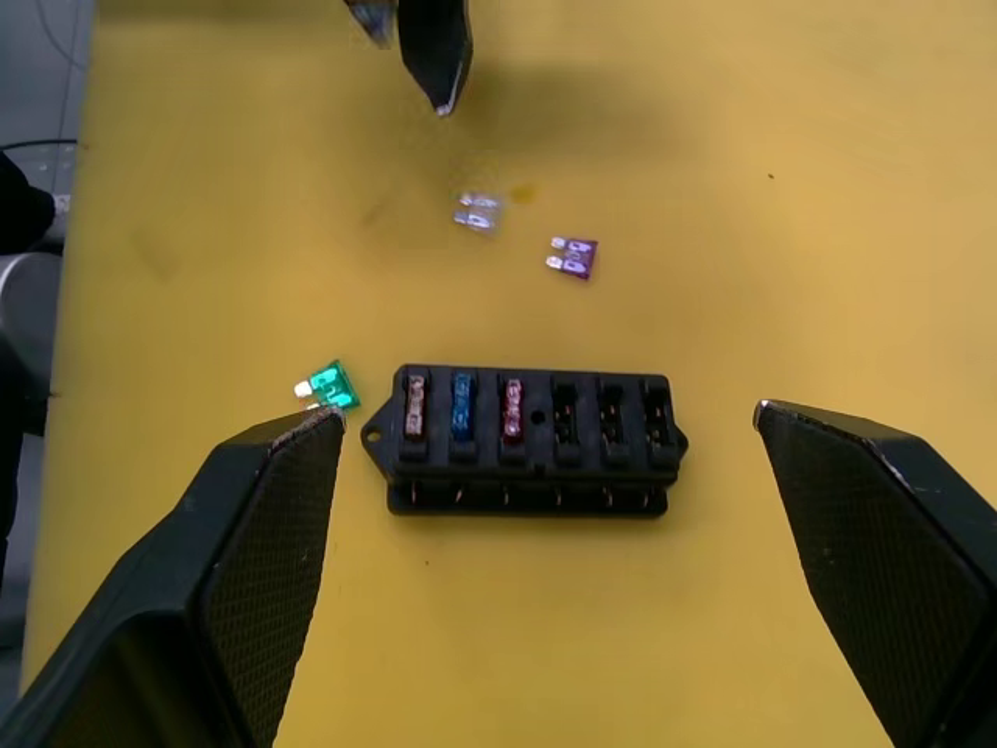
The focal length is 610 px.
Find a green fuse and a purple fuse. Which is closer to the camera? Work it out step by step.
Green fuse: at (331, 388), depth ≈ 21.0 cm
Purple fuse: at (572, 257), depth ≈ 24.6 cm
Compare the depths: 21.0 < 24.6
Closer: green fuse
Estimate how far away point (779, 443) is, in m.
0.099
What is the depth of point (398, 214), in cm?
24.6
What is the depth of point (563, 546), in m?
0.197
